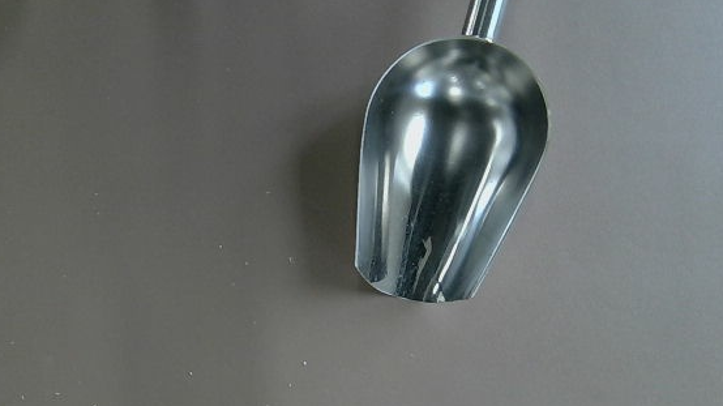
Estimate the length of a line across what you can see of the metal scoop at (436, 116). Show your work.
True size: about 9.6 cm
Opposite edges: (368, 107), (546, 132)
Size in pixels = sqrt((546 - 368)^2 + (132 - 107)^2) = 180 px
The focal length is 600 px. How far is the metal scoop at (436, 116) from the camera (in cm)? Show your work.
Distance = focal length * true size / size in pixels = 600 * 9.6 / 180 = 32.0 cm
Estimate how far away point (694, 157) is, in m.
0.354
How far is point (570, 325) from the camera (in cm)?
36.0
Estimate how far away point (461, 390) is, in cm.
36.4
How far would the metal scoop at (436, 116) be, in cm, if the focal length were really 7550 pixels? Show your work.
Distance = focal length * true size / size in pixels = 7550 * 9.6 / 180 = 402.7 cm
